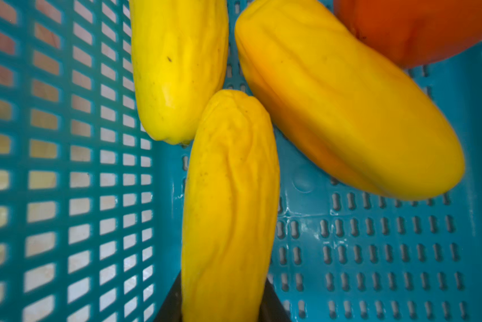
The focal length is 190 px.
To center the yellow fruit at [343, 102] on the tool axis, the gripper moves forty-nine millimetres right and seventy-five millimetres up.
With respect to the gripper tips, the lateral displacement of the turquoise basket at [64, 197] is sixty-three millimetres left.
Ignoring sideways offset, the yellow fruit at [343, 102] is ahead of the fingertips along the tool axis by seventeen millimetres.
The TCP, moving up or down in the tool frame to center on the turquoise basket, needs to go forty-two millimetres up.
